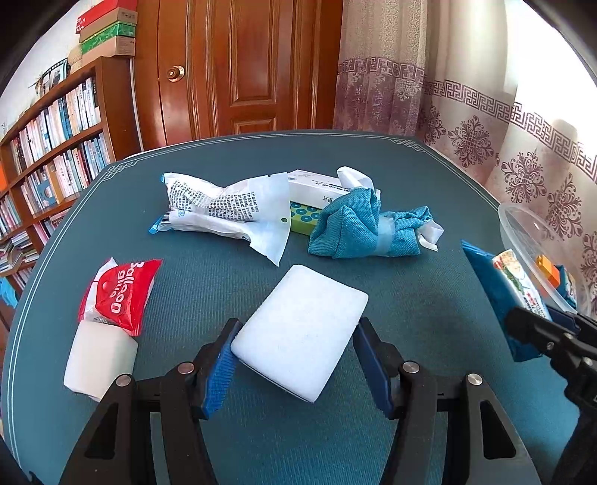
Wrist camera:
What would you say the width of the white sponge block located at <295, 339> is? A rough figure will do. 4cm
